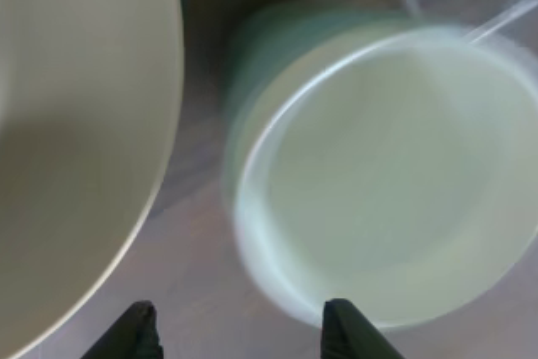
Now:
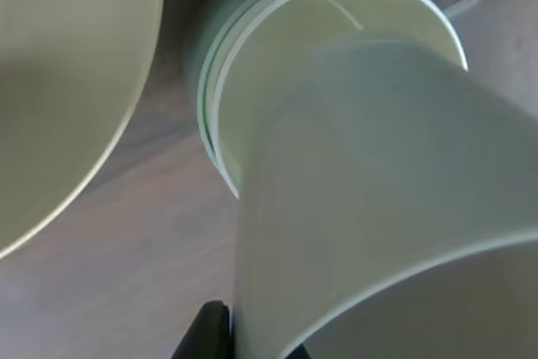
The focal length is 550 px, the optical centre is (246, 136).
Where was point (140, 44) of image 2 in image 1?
[162, 108]
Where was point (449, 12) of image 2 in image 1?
[525, 8]
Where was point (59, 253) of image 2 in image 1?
[108, 292]
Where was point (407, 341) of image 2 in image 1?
out of view
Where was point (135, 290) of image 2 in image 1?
[189, 322]
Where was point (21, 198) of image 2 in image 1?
[50, 278]
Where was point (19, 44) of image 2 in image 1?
[38, 102]
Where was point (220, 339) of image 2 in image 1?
on the gripper
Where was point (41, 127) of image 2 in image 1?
[67, 194]
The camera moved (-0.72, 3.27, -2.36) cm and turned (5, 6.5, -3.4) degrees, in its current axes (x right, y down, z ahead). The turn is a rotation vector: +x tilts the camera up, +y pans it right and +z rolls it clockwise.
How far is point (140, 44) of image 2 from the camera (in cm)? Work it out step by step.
In image 1: (162, 108)
Lens distortion: small
Corrected for the turn = (162, 108) rotated by (-5, -6.5, 3.4) degrees = (97, 149)
Parallax in y = 149 - 44 = 105 px
Pixels from centre = 149 - 136 = 13 px
Depth = (focal length * move down - pixels from centre * move ahead) / parallax = (550 * 3.27 - 13 * (-2.36)) / 105 = (1798.5 - (-30.68)) / 105 = 1829.18 / 105 = 17.4 cm
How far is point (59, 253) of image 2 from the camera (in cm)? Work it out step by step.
In image 1: (108, 292)
Lens distortion: small
Corrected for the turn = (108, 292) rotated by (-5, -6.5, 3.4) degrees = (23, 341)
Parallax in y = 341 - 253 = 88 px
Pixels from centre = 341 - 136 = 205 px
Depth = (focal length * move down - pixels from centre * move ahead) / parallax = (550 * 3.27 - 205 * (-2.36)) / 88 = (1798.5 - (-483.8)) / 88 = 2282.3 / 88 = 25.9 cm
